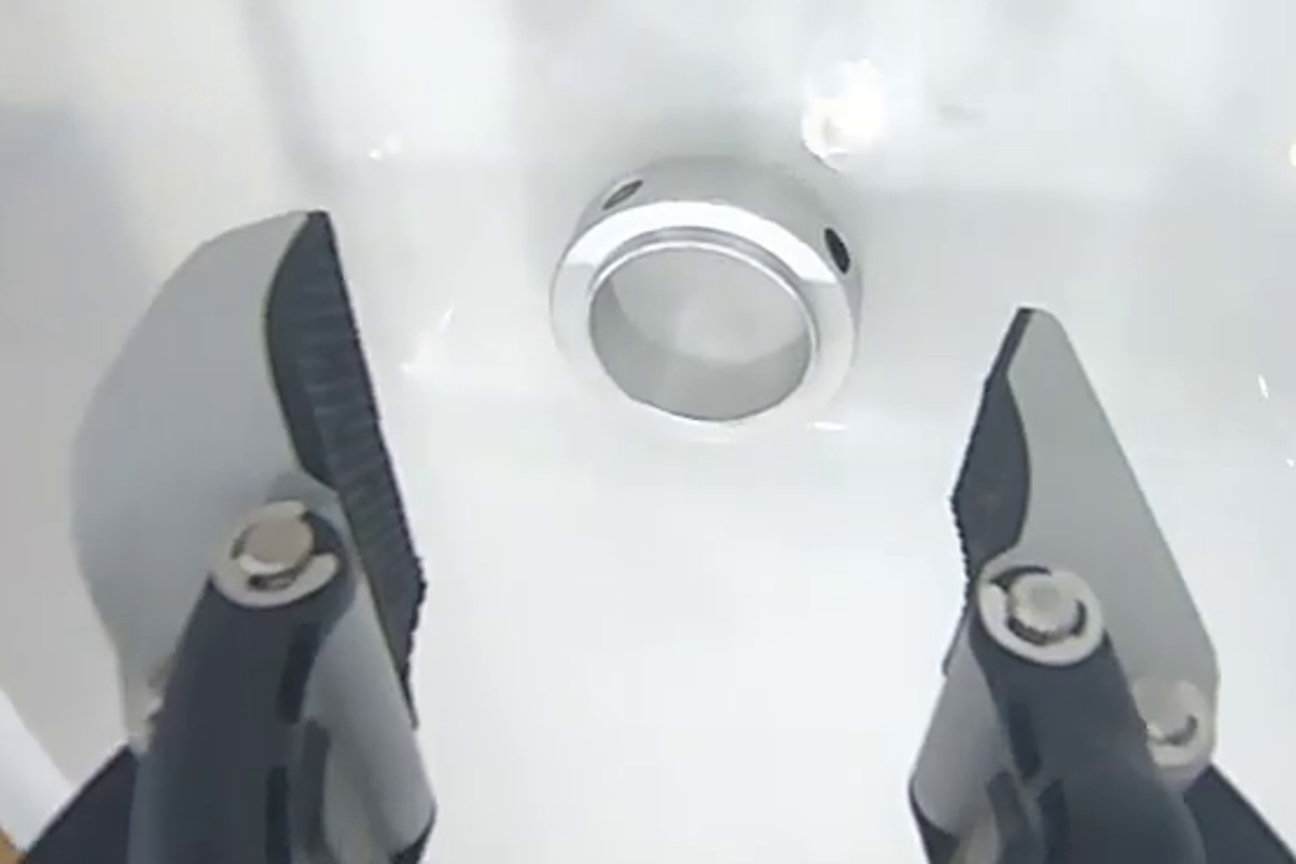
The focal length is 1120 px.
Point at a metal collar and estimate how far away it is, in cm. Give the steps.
Pixel: (708, 286)
Endpoints: (554, 271), (859, 314)
Apparent span = sqrt((859 - 554)^2 + (314 - 271)^2) = 308 px
Actual span: about 4.8 cm
Distance from the camera = focal length * actual span / apparent span = 1120 * 4.8 / 308 = 17.5 cm
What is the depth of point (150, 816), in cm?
7.0
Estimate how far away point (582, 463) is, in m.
0.225
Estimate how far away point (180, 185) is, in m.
0.202
